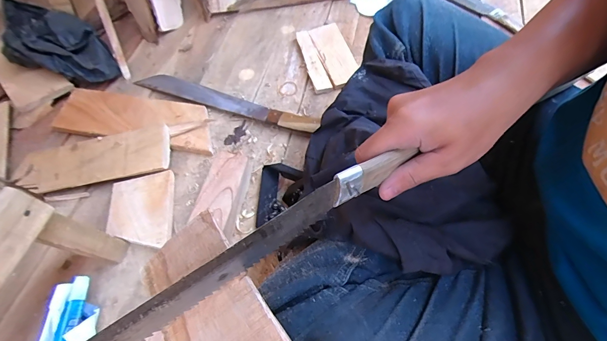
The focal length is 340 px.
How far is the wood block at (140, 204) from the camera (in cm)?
51.9
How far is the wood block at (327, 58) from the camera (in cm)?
69.6
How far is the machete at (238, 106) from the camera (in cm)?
63.2
